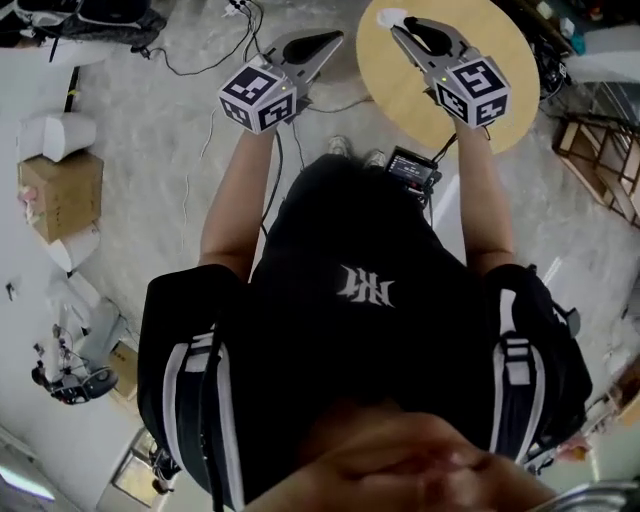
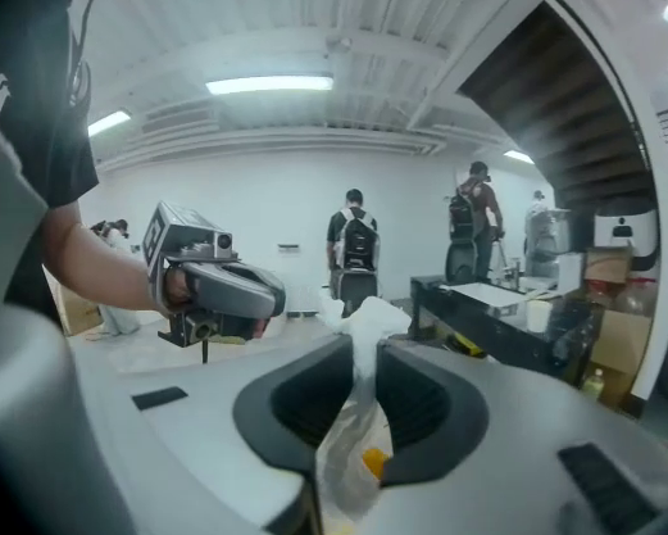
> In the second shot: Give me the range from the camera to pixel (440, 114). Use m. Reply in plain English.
1.69 m from the camera.
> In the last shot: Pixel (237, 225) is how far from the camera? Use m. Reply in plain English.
2.65 m or so.
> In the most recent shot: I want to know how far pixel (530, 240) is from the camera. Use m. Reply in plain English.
Around 1.32 m.
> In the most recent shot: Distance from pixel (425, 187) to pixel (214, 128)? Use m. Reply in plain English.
Looks like 3.06 m.
